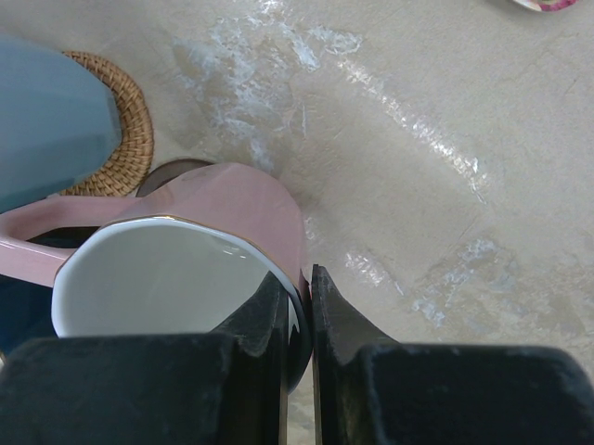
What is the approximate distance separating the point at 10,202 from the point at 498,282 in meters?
0.288

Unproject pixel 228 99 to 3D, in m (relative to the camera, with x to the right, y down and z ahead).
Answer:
(-0.048, -0.082, 0.233)

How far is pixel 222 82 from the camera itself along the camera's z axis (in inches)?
9.07

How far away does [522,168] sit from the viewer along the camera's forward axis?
233 millimetres

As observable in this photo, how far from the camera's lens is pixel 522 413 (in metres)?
0.030

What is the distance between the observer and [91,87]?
196mm

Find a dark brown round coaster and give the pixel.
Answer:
(173, 169)

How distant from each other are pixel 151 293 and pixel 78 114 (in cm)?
10.0

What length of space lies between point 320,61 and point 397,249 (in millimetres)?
134

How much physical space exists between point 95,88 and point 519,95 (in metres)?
0.247

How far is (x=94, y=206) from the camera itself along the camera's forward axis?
5.77 inches

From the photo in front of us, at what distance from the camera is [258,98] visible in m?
0.232

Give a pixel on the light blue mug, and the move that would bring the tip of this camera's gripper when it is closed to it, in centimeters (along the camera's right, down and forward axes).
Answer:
[46,111], offset (-11.0, -6.8, 0.7)

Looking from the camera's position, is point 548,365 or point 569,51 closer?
point 548,365

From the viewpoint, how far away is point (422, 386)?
0.102 feet

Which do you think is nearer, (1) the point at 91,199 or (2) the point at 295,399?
(1) the point at 91,199

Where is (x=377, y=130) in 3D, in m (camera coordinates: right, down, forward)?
(0.046, -0.062, 0.232)

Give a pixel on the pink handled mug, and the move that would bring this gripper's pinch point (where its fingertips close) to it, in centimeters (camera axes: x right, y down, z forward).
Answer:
(232, 199), offset (-2.4, -2.8, -2.1)

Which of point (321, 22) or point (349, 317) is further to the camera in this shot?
point (321, 22)

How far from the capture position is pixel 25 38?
23.1 centimetres
